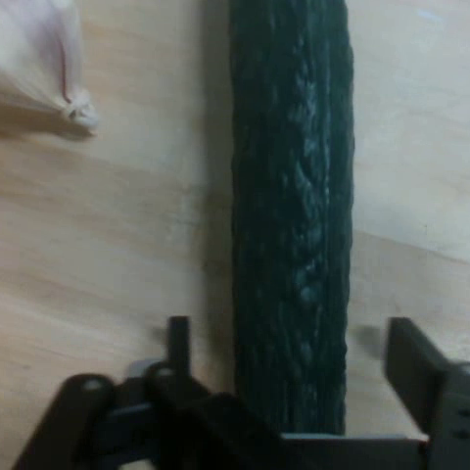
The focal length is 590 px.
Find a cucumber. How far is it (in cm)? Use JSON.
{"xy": [291, 44], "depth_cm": 18.7}
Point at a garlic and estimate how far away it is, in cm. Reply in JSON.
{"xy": [12, 51], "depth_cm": 18.4}
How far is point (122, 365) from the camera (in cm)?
21.5
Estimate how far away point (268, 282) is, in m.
0.187
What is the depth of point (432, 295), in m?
0.212
